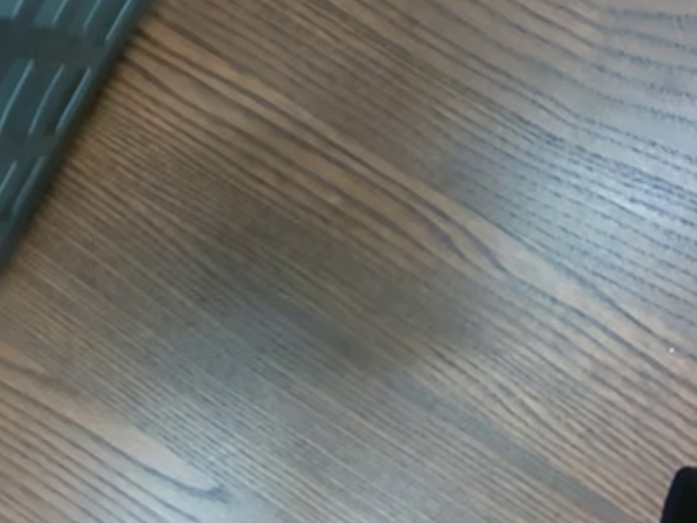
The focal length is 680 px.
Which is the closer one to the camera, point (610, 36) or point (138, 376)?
point (610, 36)

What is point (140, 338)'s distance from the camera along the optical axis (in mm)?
296

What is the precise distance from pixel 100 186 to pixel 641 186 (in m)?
0.22

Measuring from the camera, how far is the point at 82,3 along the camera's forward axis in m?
0.22

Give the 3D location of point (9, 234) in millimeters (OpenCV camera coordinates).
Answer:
(-147, -12, 280)

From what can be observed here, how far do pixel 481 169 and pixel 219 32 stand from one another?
119mm

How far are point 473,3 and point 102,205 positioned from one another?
0.17 m

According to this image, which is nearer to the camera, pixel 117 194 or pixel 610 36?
pixel 610 36

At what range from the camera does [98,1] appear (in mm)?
230

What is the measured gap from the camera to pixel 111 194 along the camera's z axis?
0.940 ft

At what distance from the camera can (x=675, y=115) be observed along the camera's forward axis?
0.26 metres

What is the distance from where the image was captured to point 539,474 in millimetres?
289

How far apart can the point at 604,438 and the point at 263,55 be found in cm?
20.9

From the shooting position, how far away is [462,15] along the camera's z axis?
0.26 meters

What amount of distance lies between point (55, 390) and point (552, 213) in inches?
9.14

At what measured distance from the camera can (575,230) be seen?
0.27 m

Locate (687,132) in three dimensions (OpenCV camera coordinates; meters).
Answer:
(0.126, -0.048, 0.263)

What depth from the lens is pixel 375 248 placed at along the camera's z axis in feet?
0.92

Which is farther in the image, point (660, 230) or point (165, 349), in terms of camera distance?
point (165, 349)

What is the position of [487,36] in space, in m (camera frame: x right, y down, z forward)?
(0.053, -0.086, 0.264)

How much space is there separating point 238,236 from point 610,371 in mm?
161
